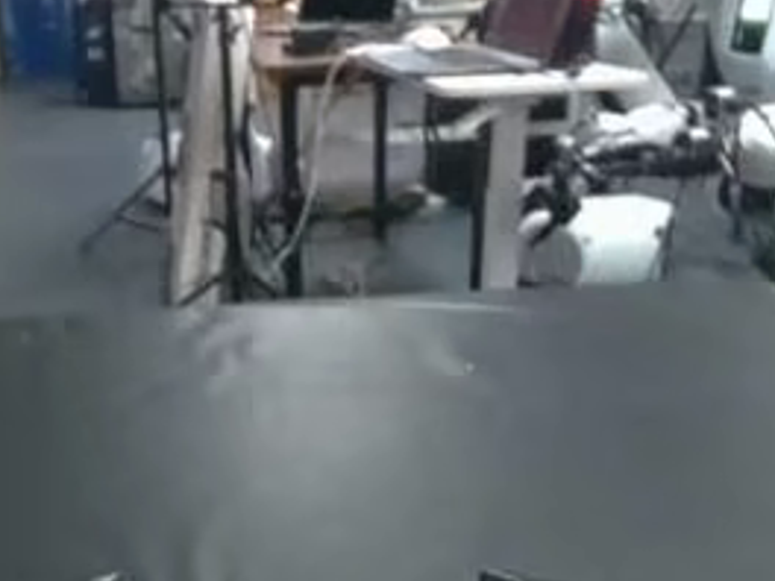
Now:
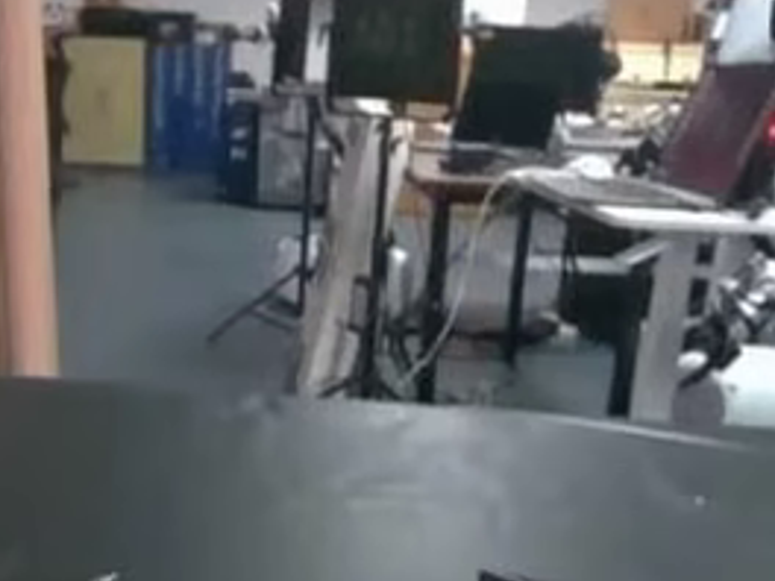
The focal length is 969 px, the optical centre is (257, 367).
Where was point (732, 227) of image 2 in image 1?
[552, 87]
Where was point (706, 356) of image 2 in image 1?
[551, 213]
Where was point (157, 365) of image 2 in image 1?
[30, 284]
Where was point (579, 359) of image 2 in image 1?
[443, 228]
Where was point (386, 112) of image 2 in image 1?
[227, 0]
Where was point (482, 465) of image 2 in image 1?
[266, 359]
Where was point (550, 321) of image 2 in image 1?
[417, 193]
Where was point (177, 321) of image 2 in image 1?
[47, 236]
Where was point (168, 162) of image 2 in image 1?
[25, 70]
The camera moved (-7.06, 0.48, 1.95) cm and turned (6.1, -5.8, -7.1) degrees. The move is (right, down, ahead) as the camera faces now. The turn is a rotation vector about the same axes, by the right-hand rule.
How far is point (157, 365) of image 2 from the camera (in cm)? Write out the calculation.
Same point in image 1: (30, 284)
Lens distortion: small
Corrected for the turn = (30, 284) rotated by (-6.1, 5.8, 7.1) degrees = (137, 367)
Parallax in x = 137 - 157 = -20 px
Pixels from centre = 137 - 257 = -120 px
Depth = (focal length * move right - pixels from centre * move ahead) / parallax = (969 * (-7.06) - (-120) * 1.95) / (-20) = (-6841.14 - (-234)) / (-20) = -6607.14 / (-20) = 330.4 cm
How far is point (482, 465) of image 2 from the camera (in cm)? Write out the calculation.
Same point in image 1: (266, 359)
Lens distortion: small
Corrected for the turn = (266, 359) rotated by (-6.1, 5.8, 7.1) degrees = (359, 470)
Parallax in x = 359 - 482 = -123 px
Pixels from centre = 359 - 257 = 102 px
Depth = (focal length * move right - pixels from centre * move ahead) / parallax = (969 * (-7.06) - 102 * 1.95) / (-123) = (-6841.14 - 198.9) / (-123) = -7040.04 / (-123) = 57.2 cm
